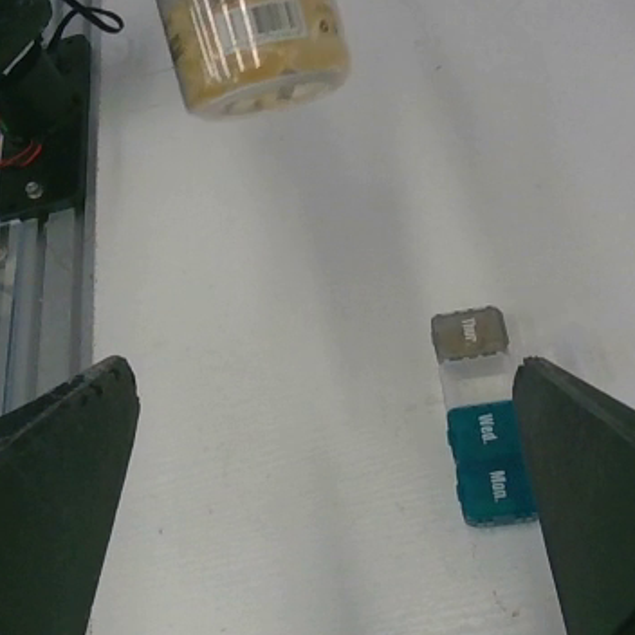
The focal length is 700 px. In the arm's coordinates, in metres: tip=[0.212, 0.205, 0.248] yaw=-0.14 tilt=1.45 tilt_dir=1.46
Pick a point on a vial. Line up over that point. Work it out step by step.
Vial: pixel (244, 6)
Where the gripper would land: (415, 578)
Offset right in the picture: about -0.017 m
Offset up in the picture: about 0.095 m
Picture right, in the arm's axes = (cos(yaw), sin(yaw)) = (cos(-0.14), sin(-0.14)) = (0.990, -0.140)
Picture up, in the arm's axes = (-sin(yaw), cos(yaw)) = (0.140, 0.990)
Move = offset right * picture right + offset up * picture up = -0.017 * (0.990, -0.140) + 0.095 * (0.140, 0.990) = (-0.004, 0.096) m
Goal = tip + move = (0.212, 0.205) + (-0.004, 0.096) = (0.208, 0.301) m
Distance to move = sqrt((-0.004)^2 + 0.096^2) = 0.096 m
Lined up already (within 0.02 m)? 0.096 >= 0.02, so no
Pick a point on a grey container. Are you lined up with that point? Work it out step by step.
Grey container: pixel (469, 334)
Where the gripper would land: (415, 578)
Offset right in the picture: about 0.039 m
Offset up in the picture: about 0.121 m
Picture right, in the arm's axes = (cos(yaw), sin(yaw)) = (cos(-0.14), sin(-0.14)) = (0.990, -0.140)
Picture up, in the arm's axes = (-sin(yaw), cos(yaw)) = (0.140, 0.990)
Move = offset right * picture right + offset up * picture up = 0.039 * (0.990, -0.140) + 0.121 * (0.140, 0.990) = (0.056, 0.114) m
Goal = tip + move = (0.212, 0.205) + (0.056, 0.114) = (0.268, 0.319) m
Distance to move = sqrt(0.056^2 + 0.114^2) = 0.127 m
Lined up (within 0.02 m)? 0.127 >= 0.02, so no
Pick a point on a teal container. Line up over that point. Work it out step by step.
Teal container: pixel (489, 464)
Where the gripper would land: (415, 578)
Offset right in the picture: about 0.041 m
Offset up in the picture: about 0.048 m
Picture right, in the arm's axes = (cos(yaw), sin(yaw)) = (cos(-0.14), sin(-0.14)) = (0.990, -0.140)
Picture up, in the arm's axes = (-sin(yaw), cos(yaw)) = (0.140, 0.990)
Move = offset right * picture right + offset up * picture up = 0.041 * (0.990, -0.140) + 0.048 * (0.140, 0.990) = (0.047, 0.042) m
Goal = tip + move = (0.212, 0.205) + (0.047, 0.042) = (0.259, 0.247) m
Distance to move = sqrt(0.047^2 + 0.042^2) = 0.063 m
Lined up already (within 0.02 m)? 0.063 >= 0.02, so no
